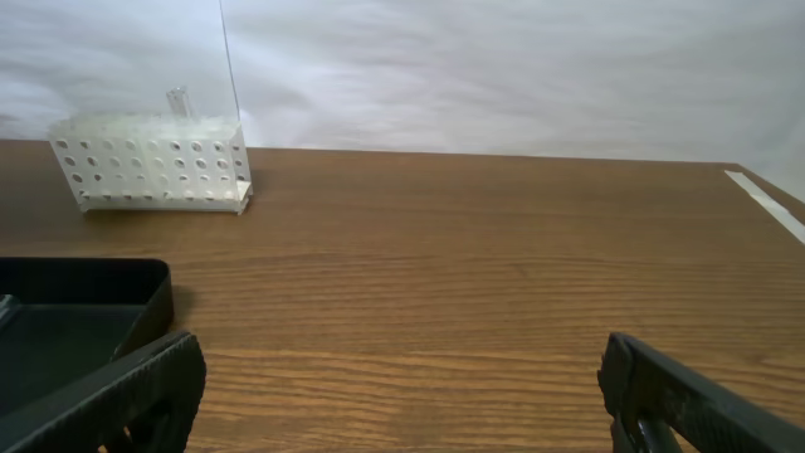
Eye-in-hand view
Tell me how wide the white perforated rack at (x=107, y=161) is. About 4.0 inches.
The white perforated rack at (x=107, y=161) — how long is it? About 7.6 inches.
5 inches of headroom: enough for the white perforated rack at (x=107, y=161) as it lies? Yes.
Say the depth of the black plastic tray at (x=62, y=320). About 12.6 inches.
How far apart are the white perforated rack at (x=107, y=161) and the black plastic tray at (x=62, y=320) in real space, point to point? About 7.4 inches.
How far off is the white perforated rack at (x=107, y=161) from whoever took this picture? About 17.0 inches.
